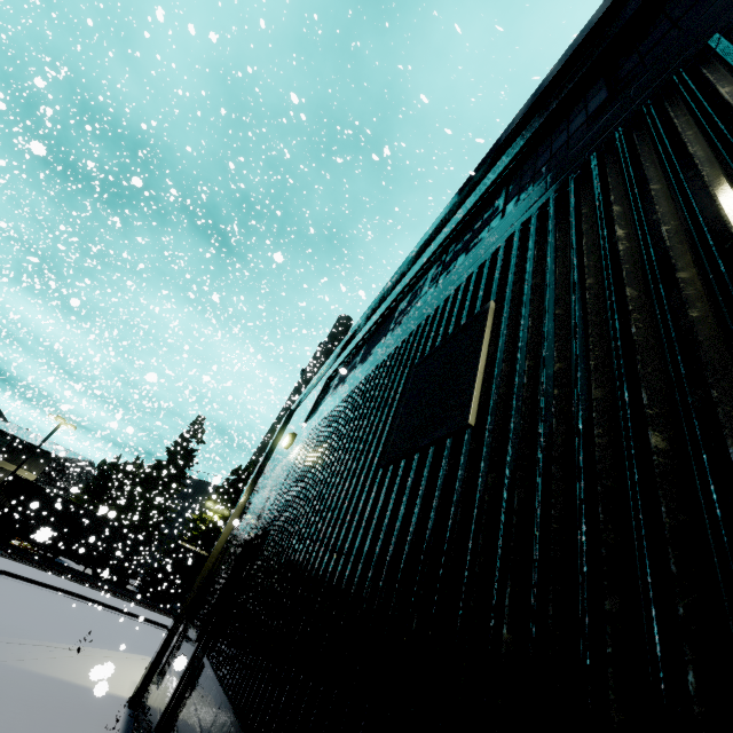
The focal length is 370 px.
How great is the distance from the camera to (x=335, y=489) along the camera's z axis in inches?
137

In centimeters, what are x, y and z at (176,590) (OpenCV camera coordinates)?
(-1697, 2005, 3281)

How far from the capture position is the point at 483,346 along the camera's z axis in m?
2.22

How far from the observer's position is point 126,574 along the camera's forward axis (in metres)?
31.6

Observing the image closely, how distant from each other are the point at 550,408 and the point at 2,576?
2588 cm

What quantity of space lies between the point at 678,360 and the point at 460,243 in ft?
13.6

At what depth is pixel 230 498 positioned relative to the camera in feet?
140

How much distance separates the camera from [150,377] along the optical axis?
6078 millimetres

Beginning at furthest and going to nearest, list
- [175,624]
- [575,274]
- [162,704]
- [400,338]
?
[175,624]
[162,704]
[400,338]
[575,274]

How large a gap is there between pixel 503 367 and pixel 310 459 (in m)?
3.94

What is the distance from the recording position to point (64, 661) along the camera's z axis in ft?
28.8

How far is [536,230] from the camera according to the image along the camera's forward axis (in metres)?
2.52

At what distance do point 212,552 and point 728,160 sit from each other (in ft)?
36.7

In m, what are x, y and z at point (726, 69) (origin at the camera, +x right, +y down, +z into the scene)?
(1.59, -1.31, 1.62)

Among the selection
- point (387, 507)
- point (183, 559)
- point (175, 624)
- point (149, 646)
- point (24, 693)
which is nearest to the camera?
point (387, 507)

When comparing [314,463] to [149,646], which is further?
[149,646]

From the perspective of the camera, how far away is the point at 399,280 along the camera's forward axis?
6.82 m

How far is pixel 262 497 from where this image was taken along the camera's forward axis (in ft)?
25.7

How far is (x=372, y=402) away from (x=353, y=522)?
59.6 inches

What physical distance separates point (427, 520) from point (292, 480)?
433 centimetres

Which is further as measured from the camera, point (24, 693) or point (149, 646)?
point (149, 646)

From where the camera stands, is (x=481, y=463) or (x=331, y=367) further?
(x=331, y=367)

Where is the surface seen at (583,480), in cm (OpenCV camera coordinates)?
(68, 36, 115)
